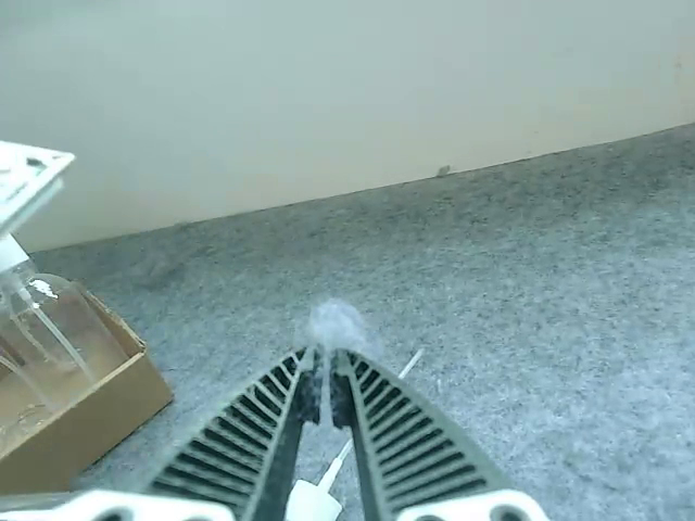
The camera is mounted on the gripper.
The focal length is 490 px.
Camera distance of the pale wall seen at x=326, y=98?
16.6 in
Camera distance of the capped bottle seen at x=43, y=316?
10.2 in
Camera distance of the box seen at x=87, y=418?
10.3 in
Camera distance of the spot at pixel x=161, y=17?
15.5 in
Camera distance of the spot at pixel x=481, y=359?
10.5 in
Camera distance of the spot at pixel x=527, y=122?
16.6 in
